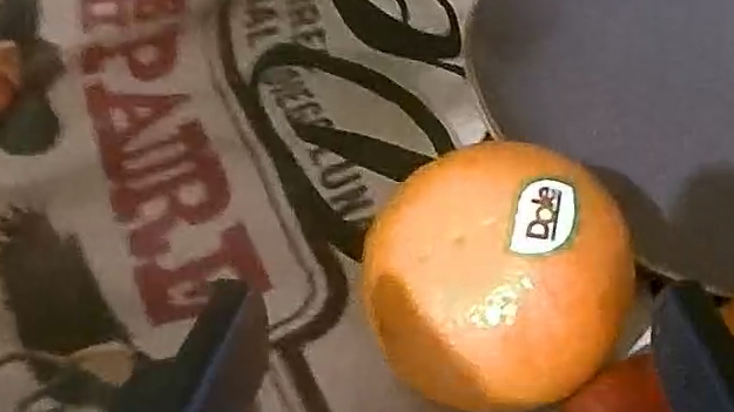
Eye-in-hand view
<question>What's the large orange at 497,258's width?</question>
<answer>6 centimeters or so.</answer>
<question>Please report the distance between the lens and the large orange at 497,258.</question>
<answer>15 centimeters or so.</answer>
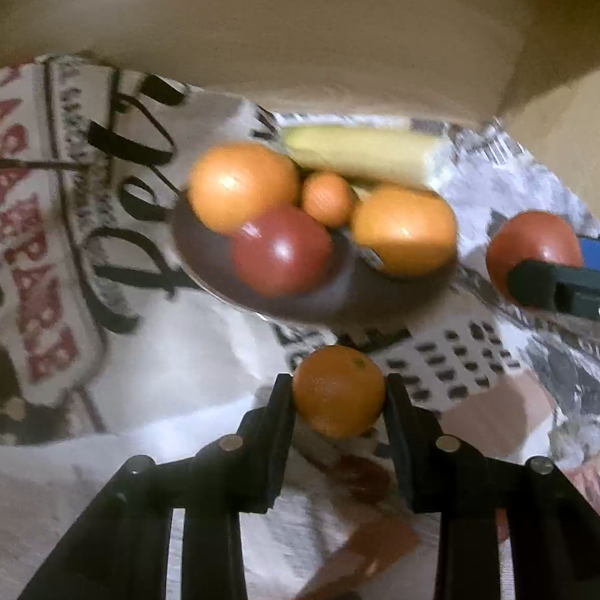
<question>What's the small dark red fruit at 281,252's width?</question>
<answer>5 centimeters or so.</answer>
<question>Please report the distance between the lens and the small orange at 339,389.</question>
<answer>10 centimeters or so.</answer>
